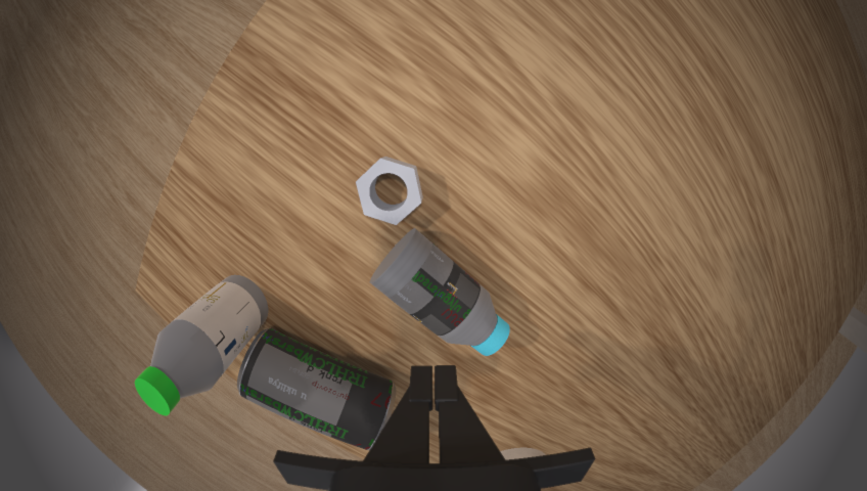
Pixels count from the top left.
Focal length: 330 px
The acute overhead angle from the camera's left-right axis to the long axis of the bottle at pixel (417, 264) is 42 degrees.
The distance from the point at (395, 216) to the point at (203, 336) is 15.4 centimeters.
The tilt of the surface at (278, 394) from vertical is 69 degrees.
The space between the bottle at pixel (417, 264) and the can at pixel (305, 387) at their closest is 6.4 centimeters.
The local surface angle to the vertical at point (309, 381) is 33 degrees.
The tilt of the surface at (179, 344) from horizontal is 62 degrees.
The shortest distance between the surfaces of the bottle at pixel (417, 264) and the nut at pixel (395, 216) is 1.0 centimeters.
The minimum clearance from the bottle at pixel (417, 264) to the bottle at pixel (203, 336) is 10.6 centimeters.
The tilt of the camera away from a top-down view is 19 degrees.
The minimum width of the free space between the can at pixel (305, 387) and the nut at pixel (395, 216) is 12.2 centimeters.
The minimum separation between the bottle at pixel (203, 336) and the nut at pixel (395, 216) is 12.3 centimeters.
